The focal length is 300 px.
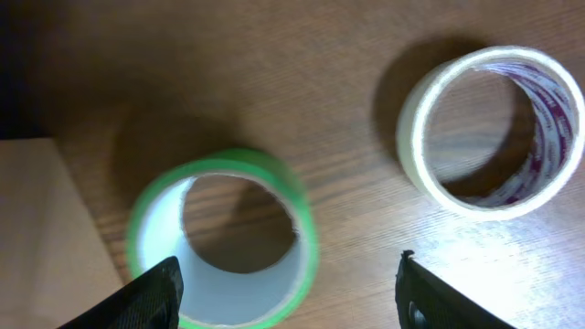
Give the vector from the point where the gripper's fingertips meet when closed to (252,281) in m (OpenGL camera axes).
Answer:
(-0.023, -0.038, -0.090)

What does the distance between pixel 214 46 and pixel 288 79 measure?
0.047 meters

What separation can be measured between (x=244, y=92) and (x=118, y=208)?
0.360ft

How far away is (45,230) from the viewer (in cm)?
15.3

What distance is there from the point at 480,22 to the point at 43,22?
0.254m

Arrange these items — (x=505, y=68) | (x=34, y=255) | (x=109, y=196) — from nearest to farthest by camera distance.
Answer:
(x=34, y=255) → (x=505, y=68) → (x=109, y=196)

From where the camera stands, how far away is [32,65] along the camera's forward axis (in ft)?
0.577

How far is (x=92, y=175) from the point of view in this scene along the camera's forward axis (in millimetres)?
186

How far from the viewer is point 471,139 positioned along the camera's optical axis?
0.180m

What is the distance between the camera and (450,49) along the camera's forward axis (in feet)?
0.563

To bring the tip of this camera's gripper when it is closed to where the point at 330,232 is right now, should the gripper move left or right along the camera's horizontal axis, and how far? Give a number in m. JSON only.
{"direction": "right", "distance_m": 0.026}

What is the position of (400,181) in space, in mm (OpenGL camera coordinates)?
(69, -11, -184)

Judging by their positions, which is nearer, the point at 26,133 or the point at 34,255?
the point at 34,255

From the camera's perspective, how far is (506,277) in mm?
193

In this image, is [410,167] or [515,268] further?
[515,268]

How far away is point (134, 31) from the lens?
0.172 meters

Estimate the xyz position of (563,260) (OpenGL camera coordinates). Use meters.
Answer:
(0.177, -0.062, -0.191)

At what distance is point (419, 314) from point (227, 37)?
164 mm

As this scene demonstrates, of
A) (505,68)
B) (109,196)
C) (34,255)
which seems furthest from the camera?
(109,196)

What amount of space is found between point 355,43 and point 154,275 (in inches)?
6.12

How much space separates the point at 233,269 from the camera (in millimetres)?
193

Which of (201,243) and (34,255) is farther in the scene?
(201,243)

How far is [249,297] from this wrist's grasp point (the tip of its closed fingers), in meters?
0.084

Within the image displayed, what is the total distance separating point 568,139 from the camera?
0.156 m

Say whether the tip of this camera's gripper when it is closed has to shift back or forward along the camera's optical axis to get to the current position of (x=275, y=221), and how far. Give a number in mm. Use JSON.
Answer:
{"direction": "forward", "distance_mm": 93}

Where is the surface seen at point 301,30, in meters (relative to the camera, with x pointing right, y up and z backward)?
(0.007, 0.077, -0.171)

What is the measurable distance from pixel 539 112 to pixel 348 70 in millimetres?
114
